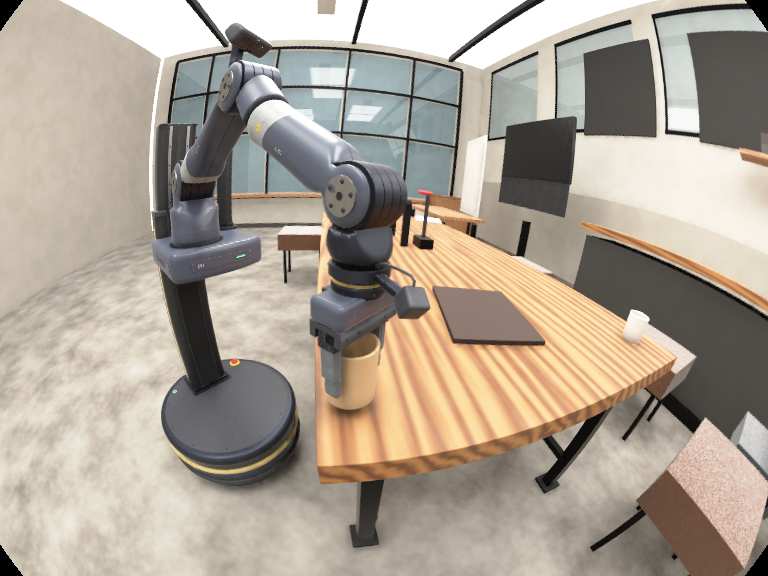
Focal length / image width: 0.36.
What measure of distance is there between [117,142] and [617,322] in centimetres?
693.3

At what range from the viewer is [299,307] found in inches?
89.51

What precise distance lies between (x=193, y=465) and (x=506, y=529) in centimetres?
115.9

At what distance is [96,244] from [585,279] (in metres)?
7.023

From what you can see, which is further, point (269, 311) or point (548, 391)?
point (269, 311)

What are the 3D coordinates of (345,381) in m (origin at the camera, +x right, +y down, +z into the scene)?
(-0.047, 0.114, 0.325)

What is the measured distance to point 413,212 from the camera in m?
2.613

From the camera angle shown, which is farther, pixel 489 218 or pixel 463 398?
pixel 489 218

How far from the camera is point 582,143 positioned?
113.55 inches

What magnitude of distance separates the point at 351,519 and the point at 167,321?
2011mm

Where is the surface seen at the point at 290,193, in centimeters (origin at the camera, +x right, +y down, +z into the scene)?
(-196.3, -198.4, 539.1)

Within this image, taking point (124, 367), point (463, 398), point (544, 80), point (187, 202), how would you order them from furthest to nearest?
point (544, 80), point (124, 367), point (187, 202), point (463, 398)

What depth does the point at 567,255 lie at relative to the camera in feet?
11.105

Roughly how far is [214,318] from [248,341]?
492 millimetres

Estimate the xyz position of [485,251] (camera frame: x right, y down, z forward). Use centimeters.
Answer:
(55.2, -19.8, 143.6)

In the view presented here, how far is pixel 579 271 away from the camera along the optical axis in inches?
85.63

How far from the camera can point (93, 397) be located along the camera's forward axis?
34.66 inches

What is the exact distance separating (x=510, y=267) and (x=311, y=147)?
112.7 centimetres

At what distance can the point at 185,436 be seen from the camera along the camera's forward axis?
70.0cm

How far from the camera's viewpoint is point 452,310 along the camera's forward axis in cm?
67.6

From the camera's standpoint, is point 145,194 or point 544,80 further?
point 145,194

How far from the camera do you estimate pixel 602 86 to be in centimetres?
220.5

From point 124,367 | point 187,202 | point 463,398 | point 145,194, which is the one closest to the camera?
point 463,398
